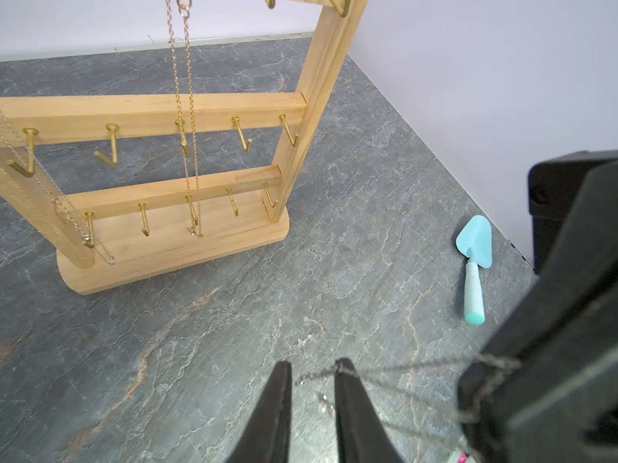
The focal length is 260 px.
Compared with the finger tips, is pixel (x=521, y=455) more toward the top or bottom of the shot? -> Pixel (x=521, y=455) is closer to the bottom edge than the finger tips.
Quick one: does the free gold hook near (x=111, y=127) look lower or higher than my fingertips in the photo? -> In the photo, the free gold hook near (x=111, y=127) appears higher than the fingertips.
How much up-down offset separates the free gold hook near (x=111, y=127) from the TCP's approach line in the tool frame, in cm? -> 6.5cm up relative to the gripper axis.
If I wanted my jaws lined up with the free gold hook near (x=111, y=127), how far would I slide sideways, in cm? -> Best guess: 12.7cm left.
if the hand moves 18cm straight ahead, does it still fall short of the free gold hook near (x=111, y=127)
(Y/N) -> N
